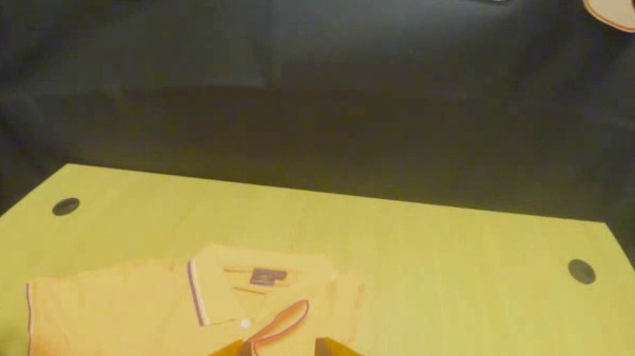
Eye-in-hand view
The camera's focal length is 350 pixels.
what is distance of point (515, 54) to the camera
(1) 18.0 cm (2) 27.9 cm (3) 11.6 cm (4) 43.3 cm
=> 4
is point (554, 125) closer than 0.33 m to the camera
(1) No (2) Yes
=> 1
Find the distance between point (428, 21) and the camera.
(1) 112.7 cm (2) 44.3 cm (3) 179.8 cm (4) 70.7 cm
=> 2
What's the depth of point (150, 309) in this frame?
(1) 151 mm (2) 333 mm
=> 2
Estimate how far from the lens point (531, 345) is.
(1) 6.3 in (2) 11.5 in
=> 2
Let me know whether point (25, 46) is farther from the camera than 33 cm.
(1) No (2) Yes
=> 2
